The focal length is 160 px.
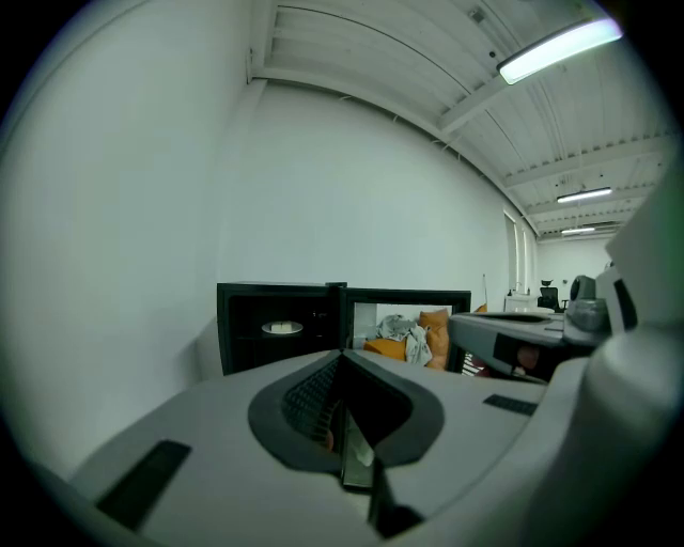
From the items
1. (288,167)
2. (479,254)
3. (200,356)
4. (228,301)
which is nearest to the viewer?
(228,301)

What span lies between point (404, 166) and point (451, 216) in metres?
0.70

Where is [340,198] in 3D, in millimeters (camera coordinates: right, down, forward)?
(-3, -499, 1020)

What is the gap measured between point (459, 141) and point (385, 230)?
162.2cm

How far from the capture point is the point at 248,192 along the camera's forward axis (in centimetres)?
81.4

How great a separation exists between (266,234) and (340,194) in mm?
545

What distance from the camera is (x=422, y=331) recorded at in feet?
3.27

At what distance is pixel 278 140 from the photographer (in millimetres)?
878

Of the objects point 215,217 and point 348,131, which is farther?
point 348,131

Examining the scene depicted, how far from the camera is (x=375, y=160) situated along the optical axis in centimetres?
113.6

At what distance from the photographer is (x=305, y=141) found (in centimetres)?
94.4

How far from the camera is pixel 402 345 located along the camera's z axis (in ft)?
2.93

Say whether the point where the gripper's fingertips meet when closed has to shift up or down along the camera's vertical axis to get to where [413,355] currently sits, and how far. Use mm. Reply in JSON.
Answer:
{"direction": "down", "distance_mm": 451}

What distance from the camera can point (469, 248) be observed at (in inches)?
59.34

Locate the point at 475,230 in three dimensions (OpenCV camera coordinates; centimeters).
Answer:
(161.2, -51.0, 157.3)

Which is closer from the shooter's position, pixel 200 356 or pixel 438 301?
pixel 438 301

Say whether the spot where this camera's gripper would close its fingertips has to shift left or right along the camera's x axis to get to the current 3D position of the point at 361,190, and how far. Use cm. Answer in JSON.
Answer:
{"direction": "right", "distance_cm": 14.2}

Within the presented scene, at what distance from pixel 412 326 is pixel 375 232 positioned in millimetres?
695

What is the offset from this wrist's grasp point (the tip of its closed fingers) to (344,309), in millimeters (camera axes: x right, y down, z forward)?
(3, 50, 332)

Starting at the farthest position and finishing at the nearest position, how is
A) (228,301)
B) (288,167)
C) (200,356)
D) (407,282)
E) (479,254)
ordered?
1. (479,254)
2. (407,282)
3. (288,167)
4. (200,356)
5. (228,301)

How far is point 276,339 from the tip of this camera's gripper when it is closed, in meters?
0.47

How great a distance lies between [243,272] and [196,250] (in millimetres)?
293

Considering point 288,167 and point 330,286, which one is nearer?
point 330,286

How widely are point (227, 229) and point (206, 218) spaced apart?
139 millimetres

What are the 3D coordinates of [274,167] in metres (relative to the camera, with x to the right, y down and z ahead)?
(-0.422, -0.669, 0.870)

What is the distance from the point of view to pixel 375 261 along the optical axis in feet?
3.57

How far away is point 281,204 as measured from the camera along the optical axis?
0.89 metres
